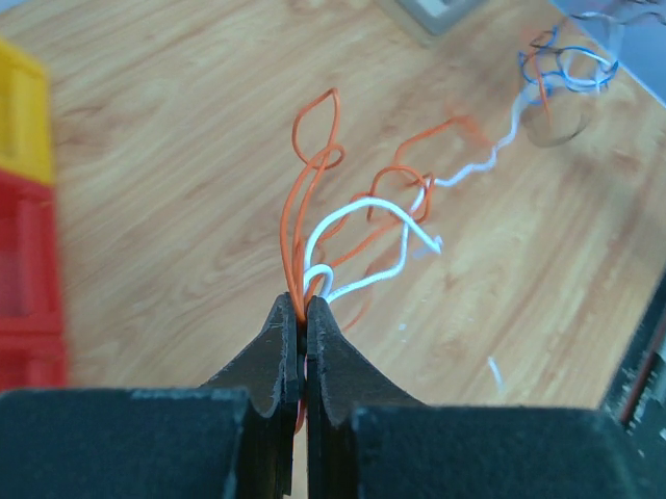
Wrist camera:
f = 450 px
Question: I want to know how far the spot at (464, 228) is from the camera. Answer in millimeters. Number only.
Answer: 505

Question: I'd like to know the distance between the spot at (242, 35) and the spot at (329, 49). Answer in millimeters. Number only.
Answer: 102

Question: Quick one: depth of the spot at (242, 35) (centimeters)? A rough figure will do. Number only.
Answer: 50

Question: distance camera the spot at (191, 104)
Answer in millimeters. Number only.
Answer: 448

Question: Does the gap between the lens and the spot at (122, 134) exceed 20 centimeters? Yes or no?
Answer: yes

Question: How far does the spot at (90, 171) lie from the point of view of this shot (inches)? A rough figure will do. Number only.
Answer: 15

